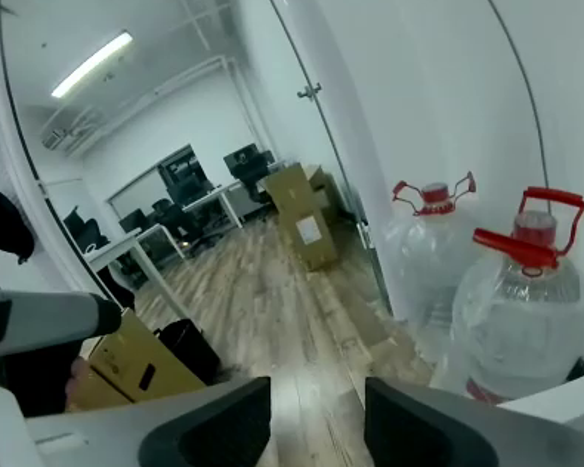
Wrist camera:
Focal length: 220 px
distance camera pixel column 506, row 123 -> 0.34 metres
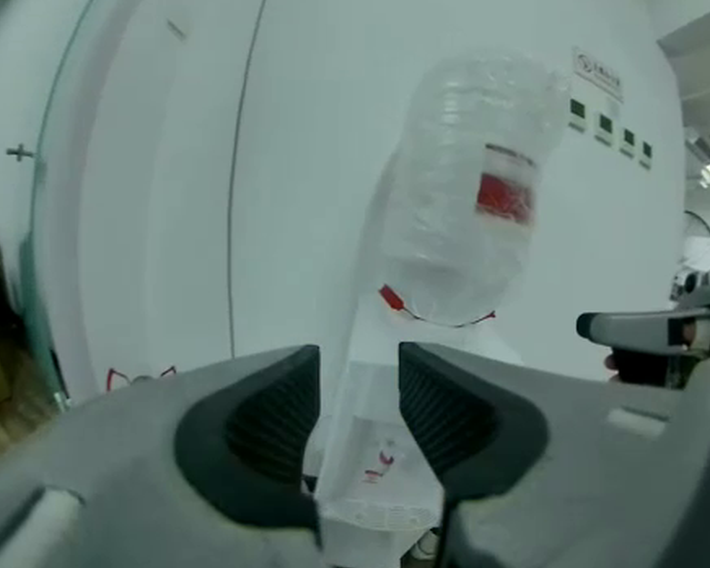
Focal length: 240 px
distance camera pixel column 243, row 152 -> 0.52 metres
